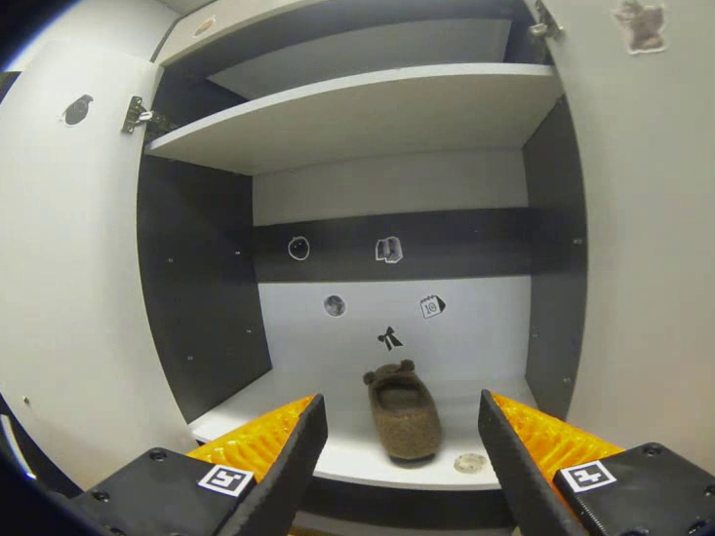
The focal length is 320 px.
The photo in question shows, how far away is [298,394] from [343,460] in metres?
0.201

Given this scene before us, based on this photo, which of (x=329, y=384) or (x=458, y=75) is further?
(x=329, y=384)

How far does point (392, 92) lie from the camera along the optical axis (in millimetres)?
257

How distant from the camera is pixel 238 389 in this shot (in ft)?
1.621

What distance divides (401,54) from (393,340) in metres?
0.542

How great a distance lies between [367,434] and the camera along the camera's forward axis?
0.356 m

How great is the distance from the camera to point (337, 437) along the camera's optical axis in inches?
13.96

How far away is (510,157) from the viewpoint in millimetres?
424

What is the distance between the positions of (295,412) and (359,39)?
49.1 cm

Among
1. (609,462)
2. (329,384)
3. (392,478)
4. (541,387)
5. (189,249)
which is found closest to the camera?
(609,462)

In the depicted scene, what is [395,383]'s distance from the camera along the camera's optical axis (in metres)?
0.412

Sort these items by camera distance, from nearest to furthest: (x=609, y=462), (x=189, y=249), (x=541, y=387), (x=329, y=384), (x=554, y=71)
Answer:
(x=609, y=462) < (x=554, y=71) < (x=541, y=387) < (x=189, y=249) < (x=329, y=384)

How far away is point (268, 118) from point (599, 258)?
1.190 ft

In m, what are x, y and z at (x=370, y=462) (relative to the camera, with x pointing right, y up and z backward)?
(0.006, -0.254, -0.295)

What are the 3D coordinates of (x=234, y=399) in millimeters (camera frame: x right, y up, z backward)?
(-220, -253, -467)

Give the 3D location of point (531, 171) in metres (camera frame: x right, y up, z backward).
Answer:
(0.250, 0.164, -0.385)

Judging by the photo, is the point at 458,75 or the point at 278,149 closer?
the point at 458,75

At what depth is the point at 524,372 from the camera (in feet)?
1.459

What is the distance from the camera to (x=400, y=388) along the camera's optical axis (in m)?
0.403

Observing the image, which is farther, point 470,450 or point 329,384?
point 329,384

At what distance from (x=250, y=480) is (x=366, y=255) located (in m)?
0.464

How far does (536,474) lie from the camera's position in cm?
6.3

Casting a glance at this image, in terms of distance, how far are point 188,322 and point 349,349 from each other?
28.6 centimetres
